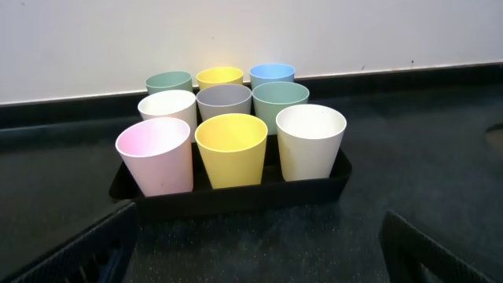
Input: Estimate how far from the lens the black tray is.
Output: Somewhere near 26.9 centimeters.
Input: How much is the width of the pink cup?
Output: 6.6 centimeters wide.
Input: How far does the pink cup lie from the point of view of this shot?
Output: About 23.6 centimeters from the camera.
